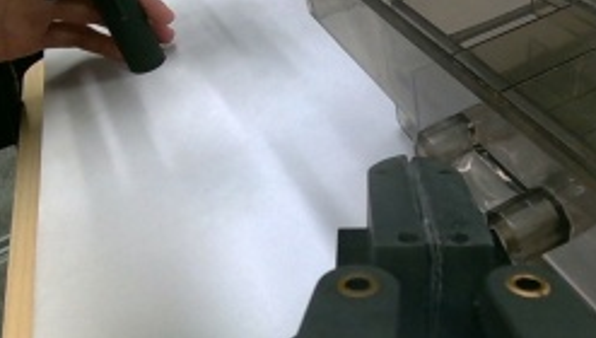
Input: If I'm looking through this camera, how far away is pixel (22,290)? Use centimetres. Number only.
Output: 25.9
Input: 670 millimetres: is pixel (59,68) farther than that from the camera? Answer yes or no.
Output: no
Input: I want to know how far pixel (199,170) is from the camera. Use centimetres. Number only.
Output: 25.9
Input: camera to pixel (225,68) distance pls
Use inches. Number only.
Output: 12.7
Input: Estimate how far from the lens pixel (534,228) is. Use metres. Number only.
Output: 0.084
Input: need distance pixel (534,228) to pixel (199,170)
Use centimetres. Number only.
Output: 19.6
